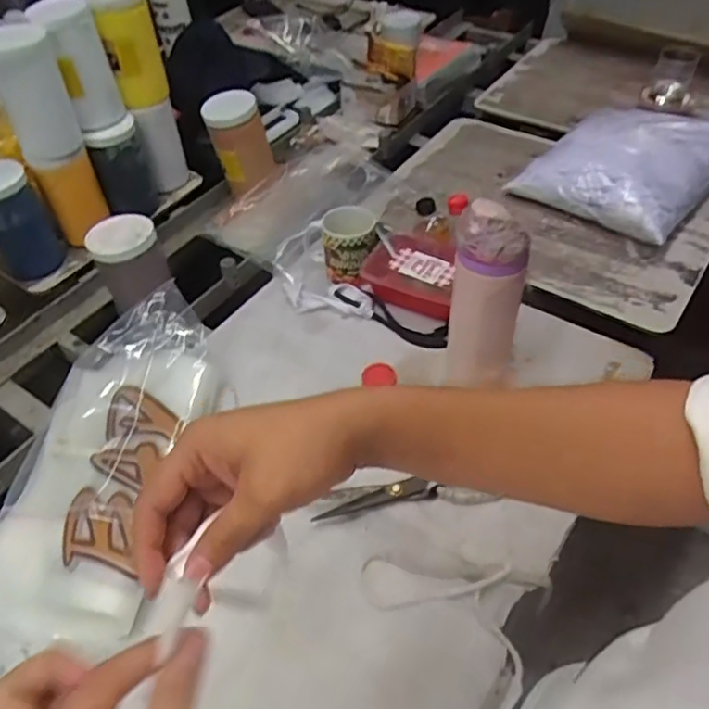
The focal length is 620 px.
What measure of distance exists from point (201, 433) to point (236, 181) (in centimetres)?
84.8

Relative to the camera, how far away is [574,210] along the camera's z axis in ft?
3.479

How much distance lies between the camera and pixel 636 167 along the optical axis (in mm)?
1027

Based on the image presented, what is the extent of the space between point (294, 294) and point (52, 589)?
525 mm

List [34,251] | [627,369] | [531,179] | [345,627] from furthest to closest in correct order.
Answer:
[531,179], [34,251], [627,369], [345,627]

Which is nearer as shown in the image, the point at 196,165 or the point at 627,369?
the point at 627,369

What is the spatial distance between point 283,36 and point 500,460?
1363 millimetres

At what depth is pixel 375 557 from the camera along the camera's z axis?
68.0 cm

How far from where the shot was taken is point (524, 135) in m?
1.283

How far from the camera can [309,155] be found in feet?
3.949

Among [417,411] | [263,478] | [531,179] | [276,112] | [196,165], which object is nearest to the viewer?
[263,478]

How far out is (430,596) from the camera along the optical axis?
2.160 feet

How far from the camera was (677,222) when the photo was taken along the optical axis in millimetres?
1029

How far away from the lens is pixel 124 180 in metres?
1.055

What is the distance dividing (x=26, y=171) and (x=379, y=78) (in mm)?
681

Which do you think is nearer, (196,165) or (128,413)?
(128,413)

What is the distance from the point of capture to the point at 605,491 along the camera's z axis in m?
0.382

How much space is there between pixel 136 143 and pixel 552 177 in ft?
2.306

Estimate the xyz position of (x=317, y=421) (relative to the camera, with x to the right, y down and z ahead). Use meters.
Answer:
(-0.020, 0.036, 0.334)

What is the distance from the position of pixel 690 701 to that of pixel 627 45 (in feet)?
4.982

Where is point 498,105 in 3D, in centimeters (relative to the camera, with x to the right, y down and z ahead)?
(30.8, -53.7, 135.7)

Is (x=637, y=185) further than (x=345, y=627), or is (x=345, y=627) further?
(x=637, y=185)

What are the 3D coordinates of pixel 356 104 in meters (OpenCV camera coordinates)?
(0.003, -0.523, 1.305)
